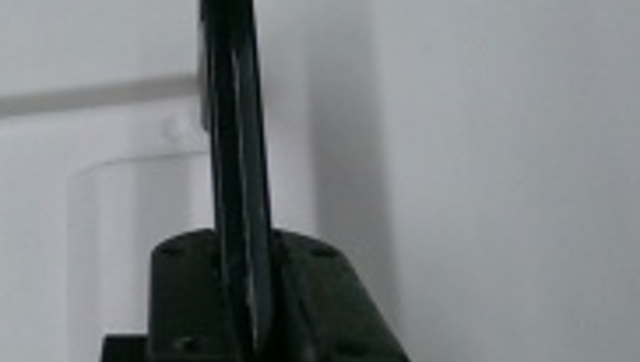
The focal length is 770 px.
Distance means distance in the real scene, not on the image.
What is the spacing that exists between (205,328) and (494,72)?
10.1 cm

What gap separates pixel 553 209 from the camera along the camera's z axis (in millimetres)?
153

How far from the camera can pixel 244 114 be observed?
10.0 centimetres

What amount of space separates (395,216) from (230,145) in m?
0.060

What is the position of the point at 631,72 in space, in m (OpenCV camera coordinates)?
(0.058, -0.020, 0.162)

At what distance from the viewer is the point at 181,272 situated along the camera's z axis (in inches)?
3.64

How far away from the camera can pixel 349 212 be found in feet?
0.498

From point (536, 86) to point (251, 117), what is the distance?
8.0 centimetres

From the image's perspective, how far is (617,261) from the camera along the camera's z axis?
0.150 metres

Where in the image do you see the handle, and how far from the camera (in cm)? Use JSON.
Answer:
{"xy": [226, 79], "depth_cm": 10.2}

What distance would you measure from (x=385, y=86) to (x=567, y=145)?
3.6 centimetres

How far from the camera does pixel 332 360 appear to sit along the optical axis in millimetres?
74

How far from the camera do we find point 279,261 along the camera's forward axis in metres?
0.097

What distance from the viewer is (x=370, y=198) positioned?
153 millimetres

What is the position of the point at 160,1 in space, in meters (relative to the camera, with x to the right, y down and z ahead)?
(-0.035, -0.039, 0.164)
